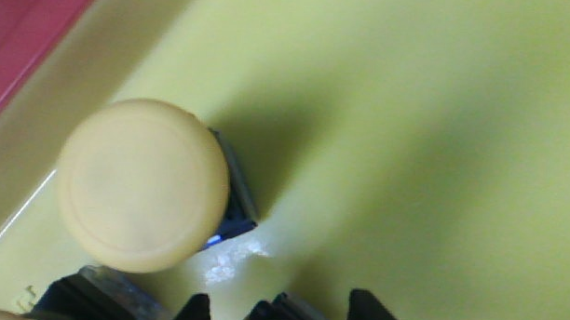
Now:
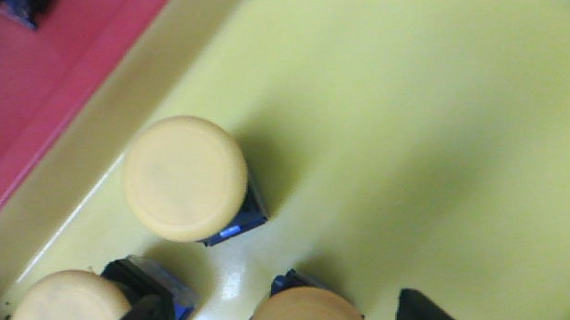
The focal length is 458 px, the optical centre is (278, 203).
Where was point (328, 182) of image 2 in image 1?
[331, 179]
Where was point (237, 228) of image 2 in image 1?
[219, 238]
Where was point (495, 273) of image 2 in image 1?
[532, 293]
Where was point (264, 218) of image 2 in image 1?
[253, 223]
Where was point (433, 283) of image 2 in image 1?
[456, 303]
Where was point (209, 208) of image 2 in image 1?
[175, 230]
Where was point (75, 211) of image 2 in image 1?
[20, 210]
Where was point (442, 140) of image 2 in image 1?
[472, 128]
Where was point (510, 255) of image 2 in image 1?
[550, 271]
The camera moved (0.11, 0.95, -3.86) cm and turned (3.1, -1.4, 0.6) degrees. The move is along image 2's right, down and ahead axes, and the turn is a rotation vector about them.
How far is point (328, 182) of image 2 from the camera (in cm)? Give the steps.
In image 1: (331, 179)
Lens distortion: small
Corrected for the turn = (331, 179) rotated by (-3.1, 1.4, -0.6) degrees = (342, 203)
Parallax in y = 203 - 182 = 21 px
Pixels from centre = 203 - 203 = 0 px
Depth = (focal length * move down - pixels from centre * move ahead) / parallax = (458 * 0.95 - 0 * (-3.86)) / 21 = (435.1 - 0) / 21 = 435.1 / 21 = 20.7 cm
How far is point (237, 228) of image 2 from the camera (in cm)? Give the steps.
In image 1: (219, 238)
Lens distortion: small
Corrected for the turn = (219, 238) rotated by (-3.1, 1.4, -0.6) degrees = (231, 263)
Parallax in y = 263 - 228 = 35 px
Pixels from centre = 263 - 203 = 60 px
Depth = (focal length * move down - pixels from centre * move ahead) / parallax = (458 * 0.95 - 60 * (-3.86)) / 35 = (435.1 - (-231.6)) / 35 = 666.7 / 35 = 19.0 cm
